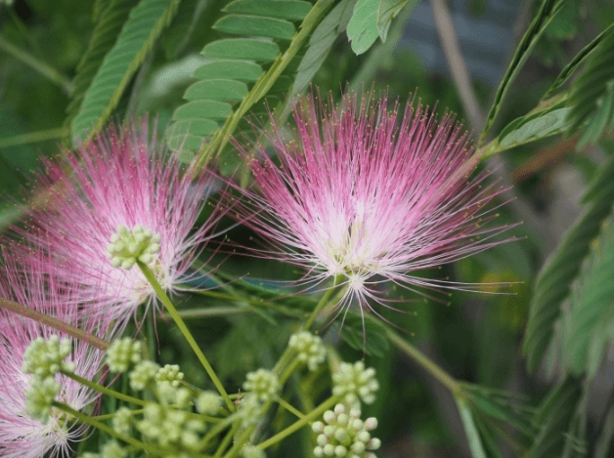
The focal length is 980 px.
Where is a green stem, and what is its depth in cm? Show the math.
Pixel: (186, 331)
Endpoints: (139, 261), (233, 409)
Size in the image = sqrt((233 - 139)^2 + (409 - 261)^2) = 175 px
True size: about 2.8 cm
Distance from the camera = focal length * true size / size in the image = 980 * 2.8 / 175 = 15.7 cm
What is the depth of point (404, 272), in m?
0.186
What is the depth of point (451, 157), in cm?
17.7
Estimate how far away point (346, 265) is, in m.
0.179
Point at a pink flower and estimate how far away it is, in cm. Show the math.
Pixel: (369, 196)
Endpoints: (236, 187), (505, 228)
Size in the image = sqrt((505 - 236)^2 + (228 - 187)^2) = 272 px
True size: about 5.0 cm
Distance from the camera = focal length * true size / size in the image = 980 * 5.0 / 272 = 18.0 cm
